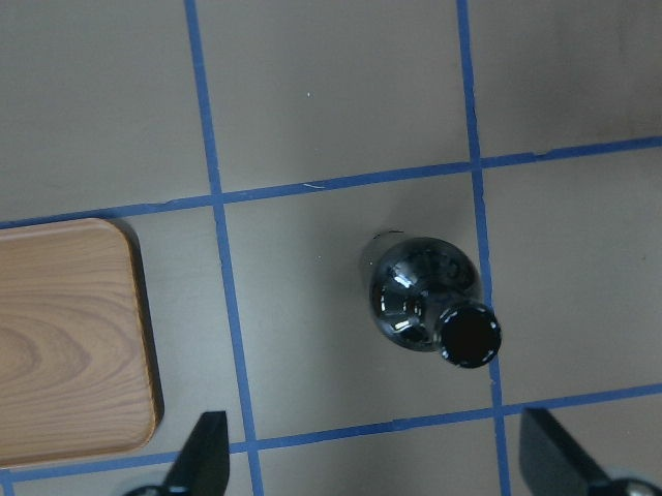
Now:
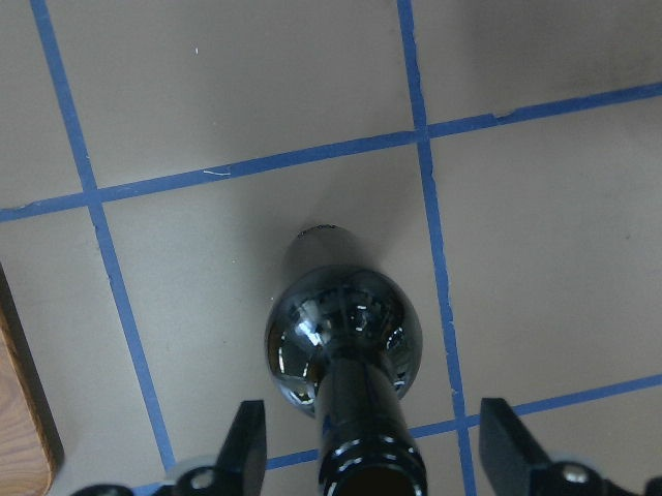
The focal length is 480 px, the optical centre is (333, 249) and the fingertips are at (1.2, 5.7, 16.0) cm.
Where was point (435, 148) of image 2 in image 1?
[486, 176]
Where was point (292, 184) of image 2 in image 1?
[371, 198]
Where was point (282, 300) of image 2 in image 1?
[379, 266]
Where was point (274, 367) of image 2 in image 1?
[378, 311]
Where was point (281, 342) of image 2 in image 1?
[382, 293]
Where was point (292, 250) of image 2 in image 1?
[369, 248]
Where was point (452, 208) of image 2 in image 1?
[497, 225]
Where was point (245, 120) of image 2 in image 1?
[339, 147]
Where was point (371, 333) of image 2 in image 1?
[450, 279]
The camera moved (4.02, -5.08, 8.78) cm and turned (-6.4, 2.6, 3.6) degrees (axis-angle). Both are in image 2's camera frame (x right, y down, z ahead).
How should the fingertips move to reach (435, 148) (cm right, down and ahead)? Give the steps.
Match in image 1: (486, 176)
Lens distortion: small
With the camera's turn undone = (486, 176) rotated by (6.4, -2.6, -3.6) degrees = (459, 112)
Shift in y = 112 - 148 = -36 px
Pixels from centre = 112 - 249 = -137 px
Depth = (focal length * move down - pixels from centre * move ahead) / shift = (480 * (-5.08) - (-137) * 8.78) / (-36) = (-2438.4 - (-1202.86)) / (-36) = -1235.54 / (-36) = 34.3 cm
Right of the camera = (x - centre x) * depth / focal length = (435 - 333) * 34.3 / 480 = 7.3 cm
Down from the camera = (y - centre y) * depth / focal length = (148 - 249) * 34.3 / 480 = -7.2 cm
From the fingertips = (right, down, depth) - fingertips = (7.3, -7.2, 34.3) - (1.2, 5.7, 16.0) = (6.1, -12.9, 18.3) cm
If I closed now, would that point be between the fingertips? no
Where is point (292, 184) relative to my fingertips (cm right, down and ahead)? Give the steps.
Match in image 1: (371, 198)
Lens distortion: small
With the camera's turn undone = (371, 198) rotated by (6.4, -2.6, -3.6) degrees = (345, 141)
Shift in x = 345 - 292 = 53 px
Pixels from centre = 345 - 333 = 12 px
Depth = (focal length * move right - pixels from centre * move ahead) / shift = (480 * 4.02 - 12 * 8.78) / 53 = (1929.6 - 105.36) / 53 = 1824.24 / 53 = 34.4 cm
Right of the camera = (x - centre x) * depth / focal length = (292 - 333) * 34.4 / 480 = -2.9 cm
Down from the camera = (y - centre y) * depth / focal length = (184 - 249) * 34.4 / 480 = -4.7 cm
From the fingertips = (right, down, depth) - fingertips = (-2.9, -4.7, 34.4) - (1.2, 5.7, 16.0) = (-4.1, -10.4, 18.4) cm
If I closed now, would that point be between the fingertips? no
